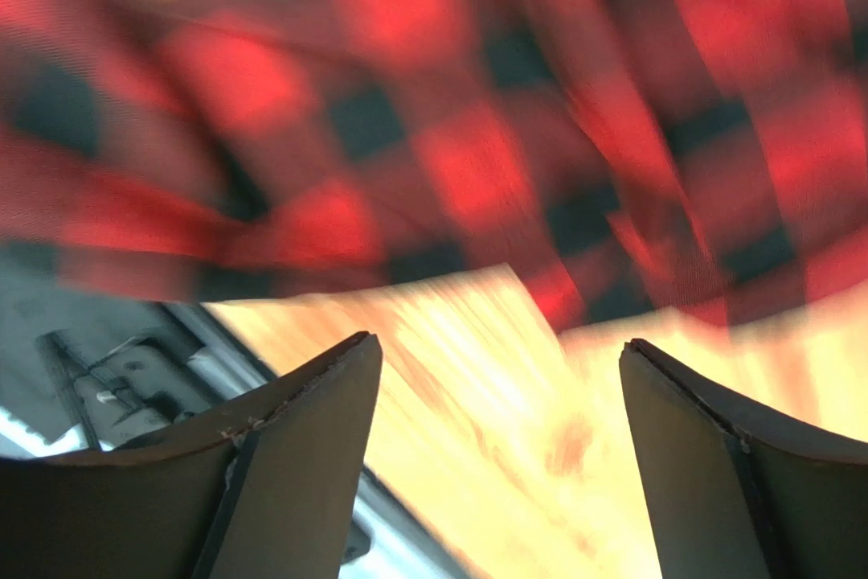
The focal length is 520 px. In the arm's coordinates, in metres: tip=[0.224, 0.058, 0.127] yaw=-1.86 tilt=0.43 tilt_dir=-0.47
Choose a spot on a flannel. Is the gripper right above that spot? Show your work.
Flannel: at (702, 155)
Where the gripper would land: (481, 219)
Gap right in the image ~ 0.104 m
Gap up in the image ~ 0.029 m
Image right, in the arm's axes = (cos(yaw), sin(yaw)) = (cos(-1.86), sin(-1.86)) = (-0.285, -0.958)
Image up, in the arm's axes = (-sin(yaw), cos(yaw)) = (0.958, -0.285)
Move = gap right * image right + gap up * image up = 0.104 * (-0.285, -0.958) + 0.029 * (0.958, -0.285) = (-0.002, -0.108) m
New position = tip + move = (0.224, 0.058) + (-0.002, -0.108) = (0.222, -0.050) m
Length of the move = sqrt((-0.002)**2 + (-0.108)**2) = 0.108 m
Lined up (within 0.02 m)? 0.108 >= 0.02, so no
